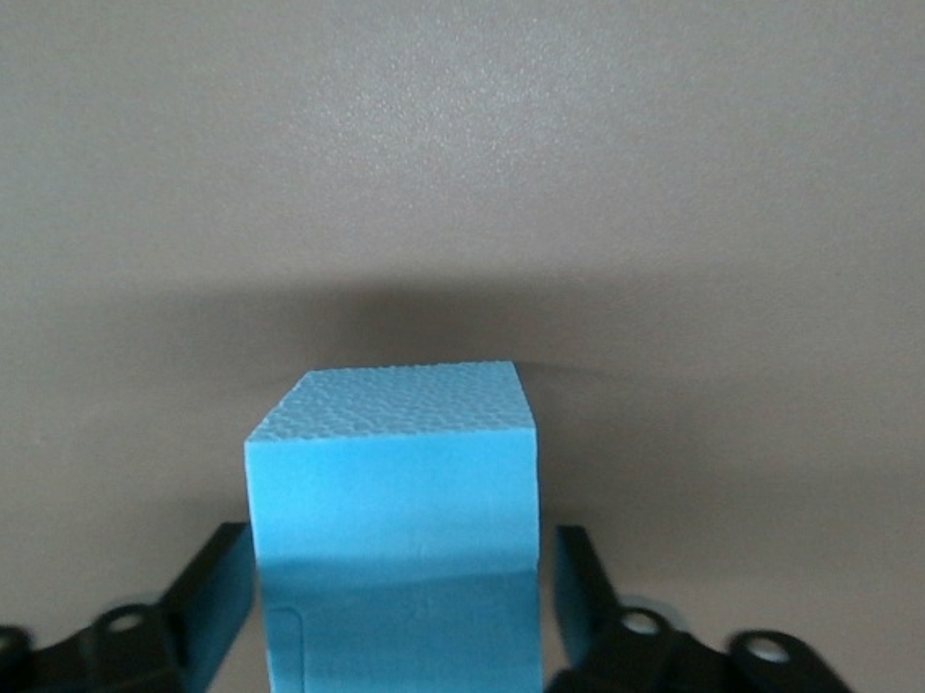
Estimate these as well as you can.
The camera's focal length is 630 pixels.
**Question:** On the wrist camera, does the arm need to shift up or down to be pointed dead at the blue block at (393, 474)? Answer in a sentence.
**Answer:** In the gripper's camera frame, the direction toward the blue block is up.

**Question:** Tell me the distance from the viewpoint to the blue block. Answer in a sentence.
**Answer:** The photo places the blue block at a depth of 125 millimetres.

